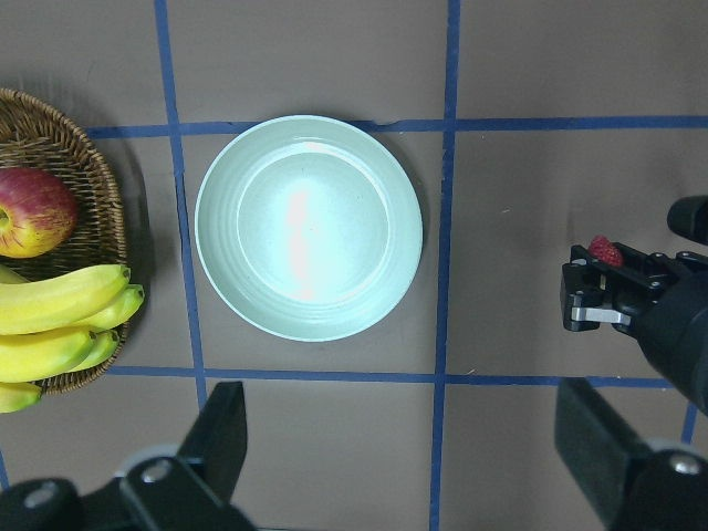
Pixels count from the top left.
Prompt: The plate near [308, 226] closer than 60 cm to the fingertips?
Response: yes

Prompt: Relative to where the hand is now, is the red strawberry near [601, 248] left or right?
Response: right

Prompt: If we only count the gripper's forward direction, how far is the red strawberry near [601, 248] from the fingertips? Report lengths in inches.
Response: 10.0

